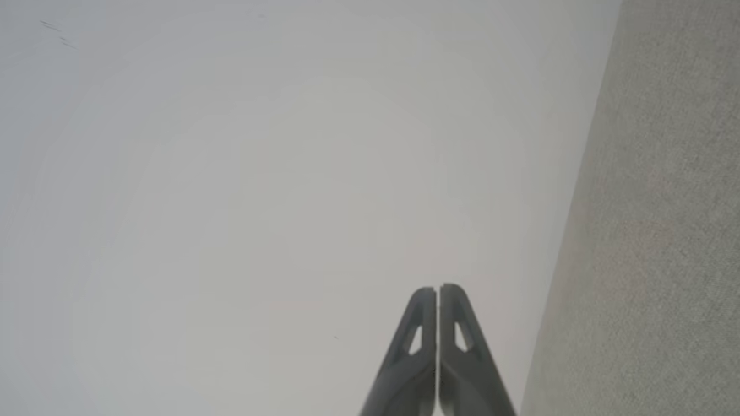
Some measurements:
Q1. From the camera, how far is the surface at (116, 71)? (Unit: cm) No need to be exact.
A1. 49 cm

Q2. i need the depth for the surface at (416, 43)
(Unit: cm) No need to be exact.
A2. 45 cm

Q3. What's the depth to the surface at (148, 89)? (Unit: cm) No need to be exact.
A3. 50 cm

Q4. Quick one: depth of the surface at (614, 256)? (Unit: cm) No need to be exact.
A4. 29 cm

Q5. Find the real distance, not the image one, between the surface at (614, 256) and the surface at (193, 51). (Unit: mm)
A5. 460 mm

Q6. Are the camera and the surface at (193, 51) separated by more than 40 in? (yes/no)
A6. no

